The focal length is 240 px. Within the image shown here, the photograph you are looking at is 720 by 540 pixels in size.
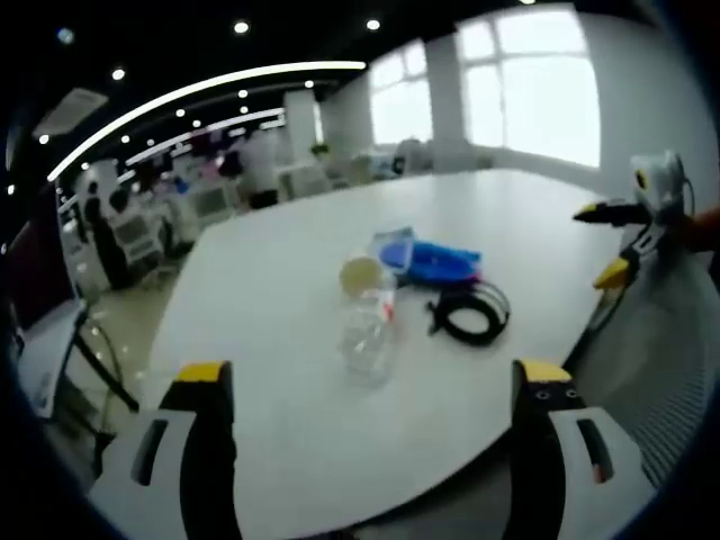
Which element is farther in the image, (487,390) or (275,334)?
(275,334)

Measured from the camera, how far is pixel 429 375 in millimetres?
256

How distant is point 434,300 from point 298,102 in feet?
19.788

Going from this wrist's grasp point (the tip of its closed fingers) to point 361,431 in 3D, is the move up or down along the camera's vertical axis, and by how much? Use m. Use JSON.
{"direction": "down", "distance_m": 0.121}

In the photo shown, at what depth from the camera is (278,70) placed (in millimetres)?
2979

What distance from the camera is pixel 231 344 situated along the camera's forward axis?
1.041 feet

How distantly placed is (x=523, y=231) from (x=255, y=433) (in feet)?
2.487

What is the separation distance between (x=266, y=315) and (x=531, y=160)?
2.741m

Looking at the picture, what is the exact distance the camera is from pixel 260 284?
1.546ft

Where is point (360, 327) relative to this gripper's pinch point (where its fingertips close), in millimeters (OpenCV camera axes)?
(-7, 24, 147)

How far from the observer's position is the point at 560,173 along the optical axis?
168.1cm

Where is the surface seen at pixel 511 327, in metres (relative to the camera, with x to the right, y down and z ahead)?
(0.210, 0.094, 0.298)

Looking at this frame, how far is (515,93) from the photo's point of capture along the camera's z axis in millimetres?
1727

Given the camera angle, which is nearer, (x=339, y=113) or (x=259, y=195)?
(x=259, y=195)

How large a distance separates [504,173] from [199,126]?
21.035 feet

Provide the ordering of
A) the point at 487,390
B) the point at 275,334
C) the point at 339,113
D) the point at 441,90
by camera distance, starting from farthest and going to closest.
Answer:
the point at 339,113 > the point at 441,90 > the point at 275,334 > the point at 487,390

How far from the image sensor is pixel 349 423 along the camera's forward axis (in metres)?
0.210

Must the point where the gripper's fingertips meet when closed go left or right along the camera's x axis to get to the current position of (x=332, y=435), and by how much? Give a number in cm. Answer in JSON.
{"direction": "left", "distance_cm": 3.5}

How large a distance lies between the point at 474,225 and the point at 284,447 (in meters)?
0.681

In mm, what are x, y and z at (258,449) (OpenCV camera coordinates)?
(-117, 197, 176)

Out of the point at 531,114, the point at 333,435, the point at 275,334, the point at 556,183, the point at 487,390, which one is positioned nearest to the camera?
the point at 333,435

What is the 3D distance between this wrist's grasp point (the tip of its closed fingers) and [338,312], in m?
0.258

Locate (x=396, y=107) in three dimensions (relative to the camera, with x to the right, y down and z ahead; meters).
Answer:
(0.489, -2.741, 3.535)

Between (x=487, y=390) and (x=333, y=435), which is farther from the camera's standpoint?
(x=487, y=390)

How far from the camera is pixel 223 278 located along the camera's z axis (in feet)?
1.663

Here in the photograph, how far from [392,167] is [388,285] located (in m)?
2.753

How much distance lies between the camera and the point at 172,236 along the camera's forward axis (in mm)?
2351
